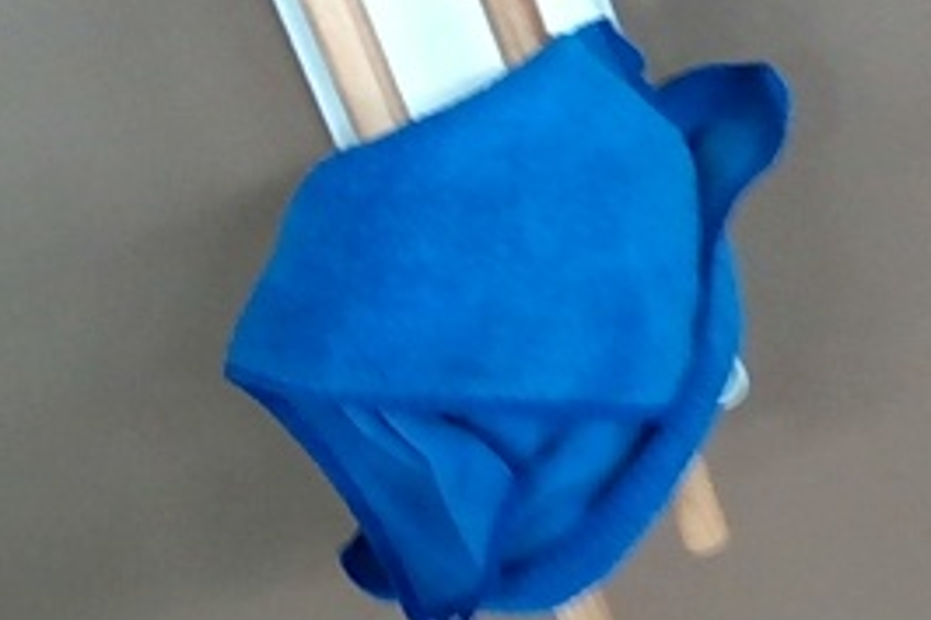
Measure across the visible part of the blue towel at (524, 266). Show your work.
Physical size ≈ 13.0 cm
Opposite edges: (445, 114), (656, 518)
Apparent size = √((656 − 445)² + (518 − 114)²) = 456 px
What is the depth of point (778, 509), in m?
0.536
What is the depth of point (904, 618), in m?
0.553
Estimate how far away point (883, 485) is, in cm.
53.7
